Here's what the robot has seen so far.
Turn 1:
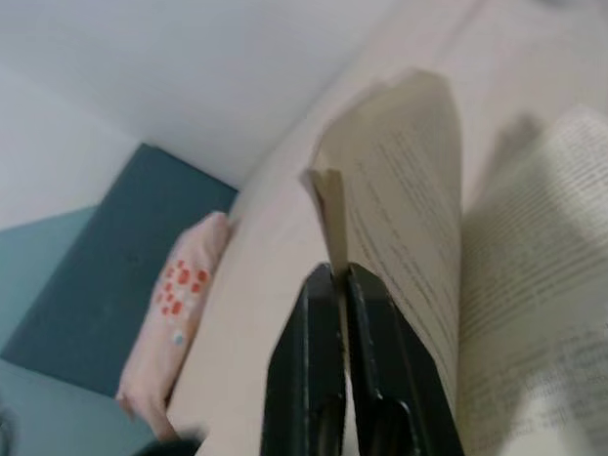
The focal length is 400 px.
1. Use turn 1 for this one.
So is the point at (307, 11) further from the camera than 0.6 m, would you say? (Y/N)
Y.
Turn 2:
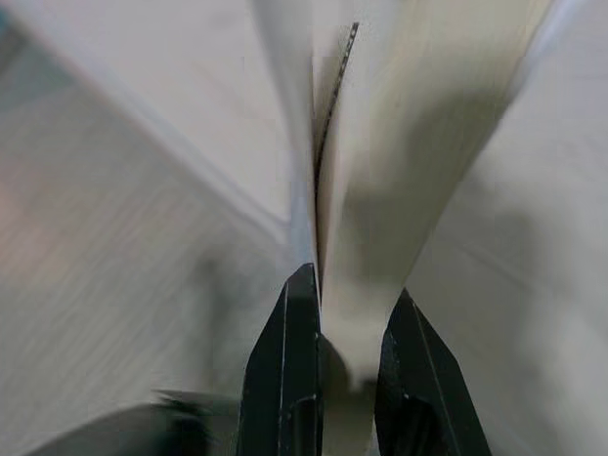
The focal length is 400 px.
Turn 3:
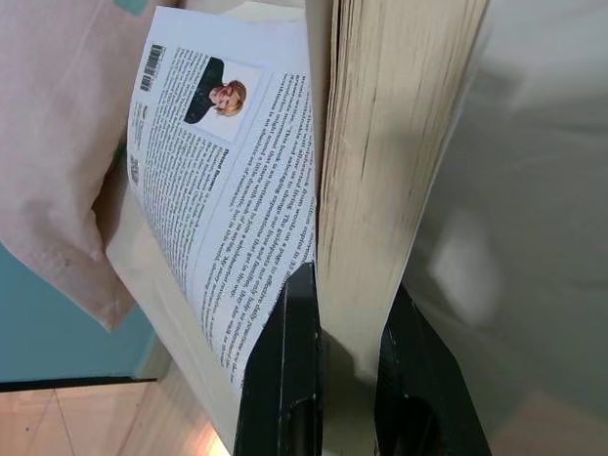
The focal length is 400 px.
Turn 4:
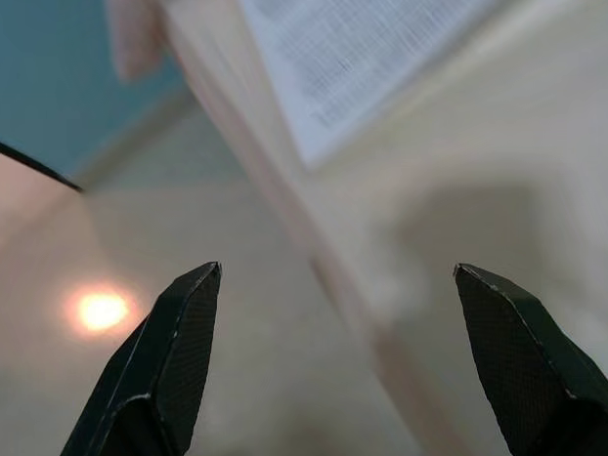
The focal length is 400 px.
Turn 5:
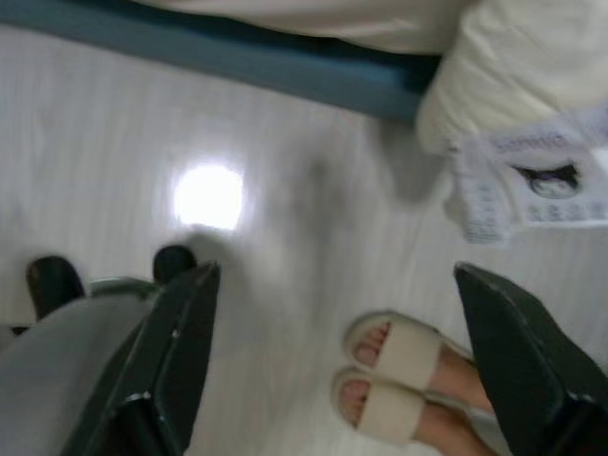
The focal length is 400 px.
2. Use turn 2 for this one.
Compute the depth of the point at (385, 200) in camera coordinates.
0.062 m.
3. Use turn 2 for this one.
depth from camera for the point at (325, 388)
0.073 m.
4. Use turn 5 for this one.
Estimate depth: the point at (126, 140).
0.573 m.
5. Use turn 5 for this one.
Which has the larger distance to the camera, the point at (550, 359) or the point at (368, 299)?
The point at (368, 299).
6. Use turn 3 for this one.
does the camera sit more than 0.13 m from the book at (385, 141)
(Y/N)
N.
